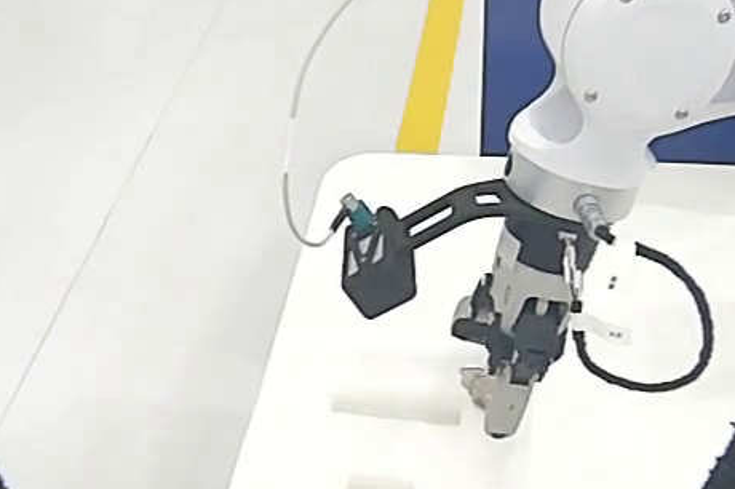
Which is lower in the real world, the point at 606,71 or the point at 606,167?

The point at 606,167.

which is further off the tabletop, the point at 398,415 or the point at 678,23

The point at 678,23.

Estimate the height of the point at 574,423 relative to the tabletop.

0.0 centimetres.

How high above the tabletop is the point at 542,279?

18.5 centimetres.

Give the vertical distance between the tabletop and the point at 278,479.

3.3 centimetres.

